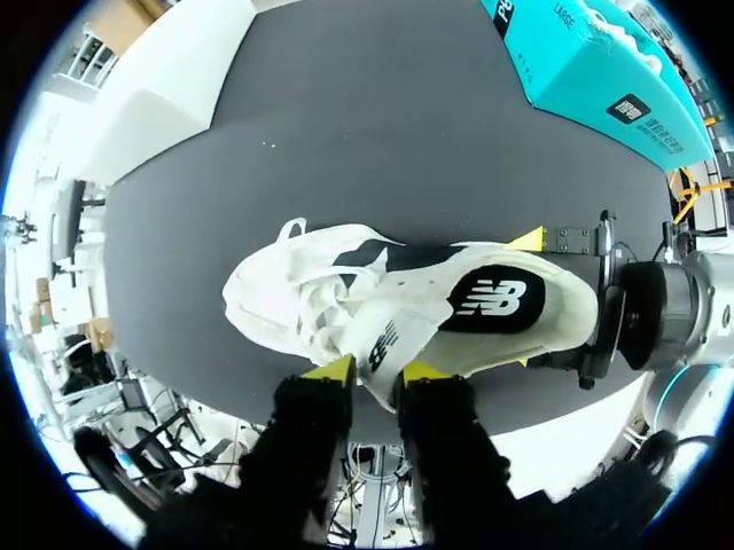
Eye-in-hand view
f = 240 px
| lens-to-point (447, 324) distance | 7 inches |
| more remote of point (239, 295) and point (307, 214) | point (307, 214) |
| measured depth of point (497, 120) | 8 inches |
